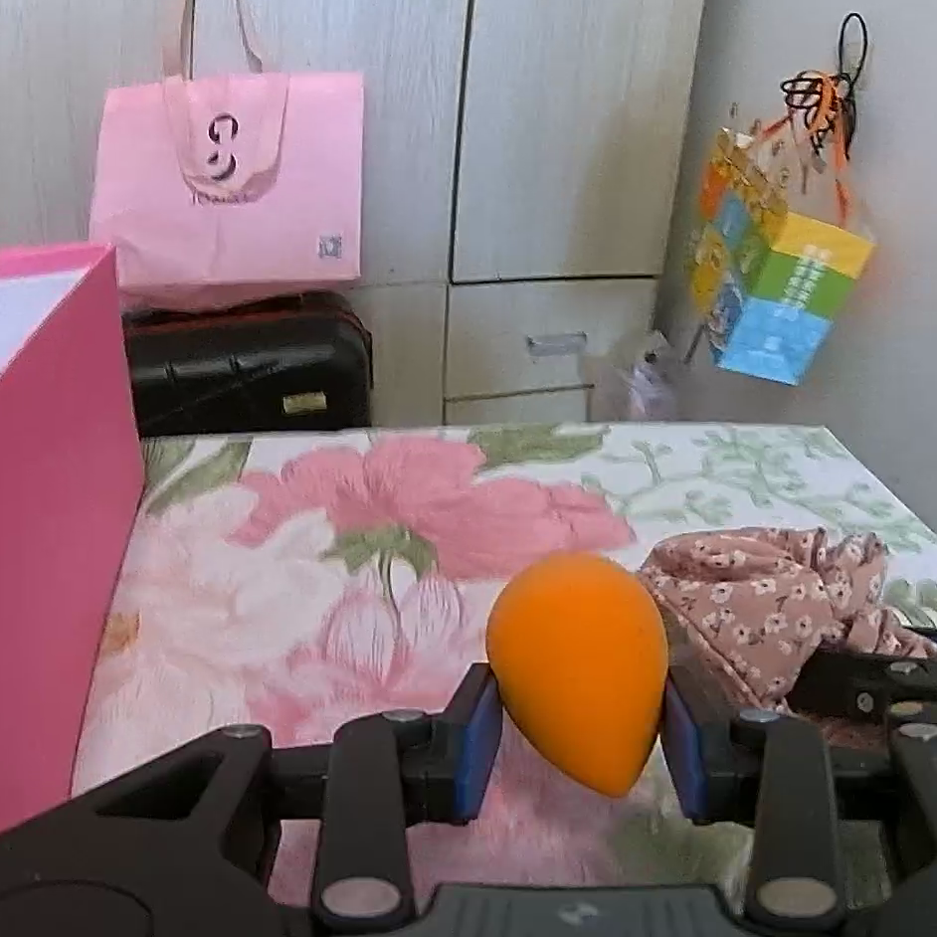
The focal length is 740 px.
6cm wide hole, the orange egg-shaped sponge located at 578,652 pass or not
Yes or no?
yes
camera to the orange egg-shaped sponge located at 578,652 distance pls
The camera is 0.138m from the orange egg-shaped sponge located at 578,652.
